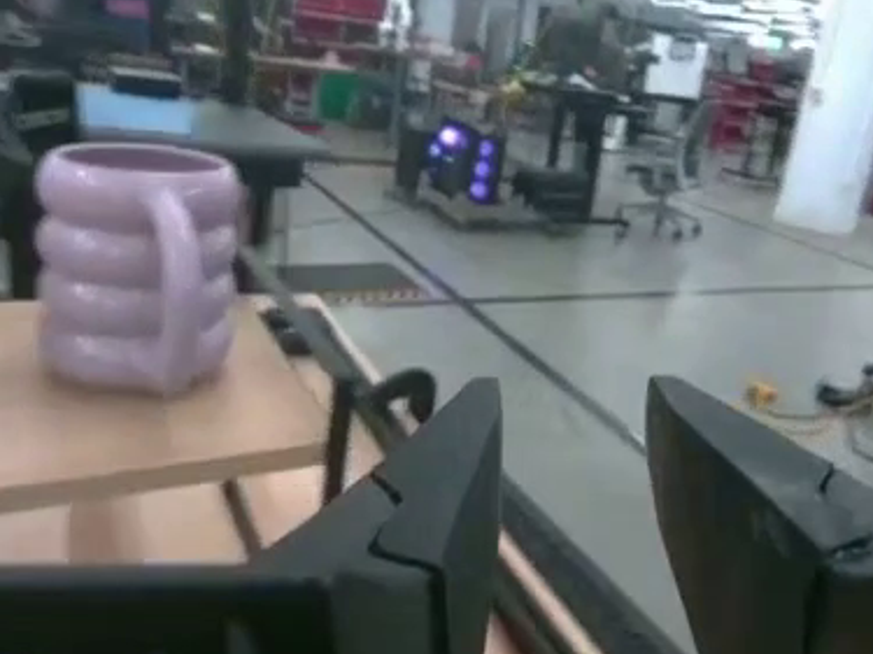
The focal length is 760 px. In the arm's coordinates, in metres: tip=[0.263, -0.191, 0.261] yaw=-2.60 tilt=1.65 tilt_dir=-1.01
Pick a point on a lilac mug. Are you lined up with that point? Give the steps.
Lilac mug: pixel (143, 201)
Spot straight below the gripper: below the picture
Offset right in the picture ≈ -0.158 m
Offset up in the picture ≈ 0.218 m
Picture right, in the arm's axes = (cos(yaw), sin(yaw)) = (cos(-2.60), sin(-2.60)) = (-0.857, -0.516)
Picture up, in the arm's axes = (-sin(yaw), cos(yaw)) = (0.516, -0.857)
Move = offset right · picture right + offset up · picture up = -0.158 · (-0.857, -0.516) + 0.218 · (0.516, -0.857) = (0.248, -0.105) m
Goal = tip + move = (0.263, -0.191) + (0.248, -0.105) = (0.511, -0.296) m
Length of the move = √(0.248² + (-0.105)²) = 0.269 m
Lined up (within 0.02 m)? 0.269 ≥ 0.02, so no
